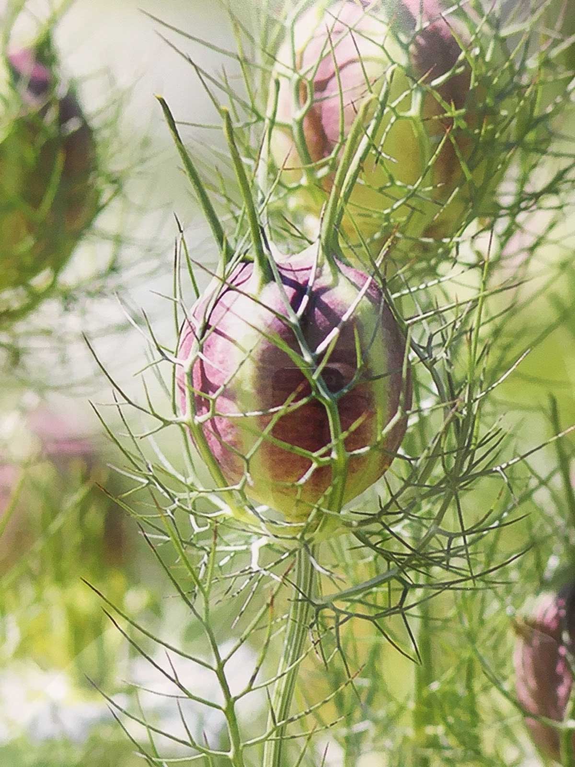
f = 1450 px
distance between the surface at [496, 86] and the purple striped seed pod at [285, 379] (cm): 7.3
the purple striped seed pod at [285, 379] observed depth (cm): 15.3
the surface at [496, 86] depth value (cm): 20.5
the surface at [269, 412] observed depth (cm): 15.2
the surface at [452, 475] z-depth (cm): 16.6
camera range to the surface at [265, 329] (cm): 15.2
